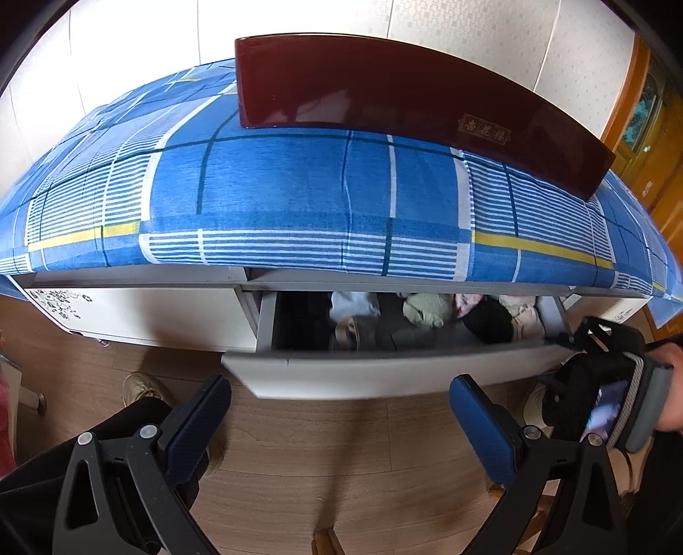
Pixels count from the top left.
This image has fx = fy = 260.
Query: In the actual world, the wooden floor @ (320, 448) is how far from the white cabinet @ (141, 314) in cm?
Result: roughly 36.7 cm
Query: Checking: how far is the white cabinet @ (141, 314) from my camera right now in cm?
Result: roughly 28.5 cm
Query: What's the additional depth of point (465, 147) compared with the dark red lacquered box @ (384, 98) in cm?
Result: roughly 2.0 cm
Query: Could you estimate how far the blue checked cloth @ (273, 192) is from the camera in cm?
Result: roughly 11.8 cm
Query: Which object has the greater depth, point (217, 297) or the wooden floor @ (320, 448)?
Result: the wooden floor @ (320, 448)
